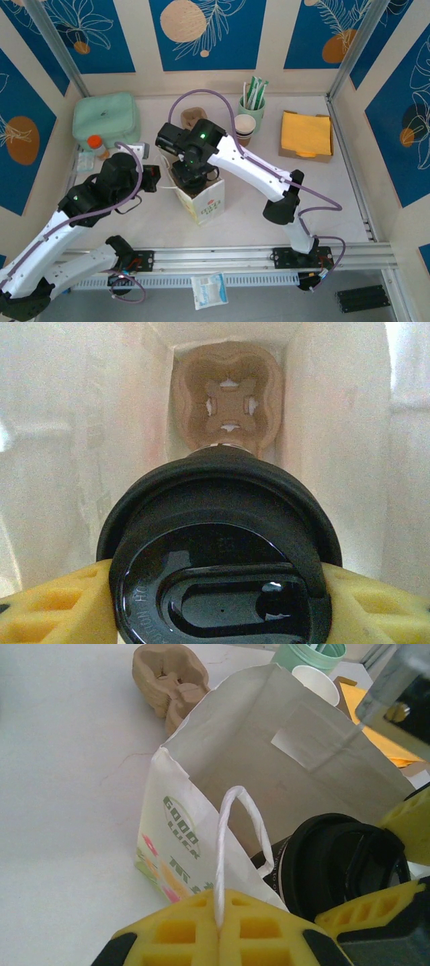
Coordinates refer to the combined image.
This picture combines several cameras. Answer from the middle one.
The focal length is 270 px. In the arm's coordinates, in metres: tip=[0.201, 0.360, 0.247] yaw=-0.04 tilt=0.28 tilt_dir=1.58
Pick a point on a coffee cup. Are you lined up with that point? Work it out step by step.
Coffee cup: at (221, 543)
Going straight down, the gripper lands at: (217, 577)
Offset right in the picture ≈ 0.001 m
Offset up in the picture ≈ 0.020 m
Picture right, in the arm's axes = (cos(yaw), sin(yaw)) = (cos(-0.04), sin(-0.04)) = (0.999, -0.040)
Picture up, in the arm's axes = (-sin(yaw), cos(yaw)) = (0.040, 0.999)
Move = offset right × picture right + offset up × picture up = 0.001 × (0.999, -0.040) + 0.020 × (0.040, 0.999) = (0.002, 0.020) m
Target = tip + move = (0.201, 0.360) + (0.002, 0.020) = (0.203, 0.380) m
Distance to move = √(0.002² + 0.020²) = 0.02010 m
Lined up (within 0.02 m)? 0.02010 ≥ 0.02, so no
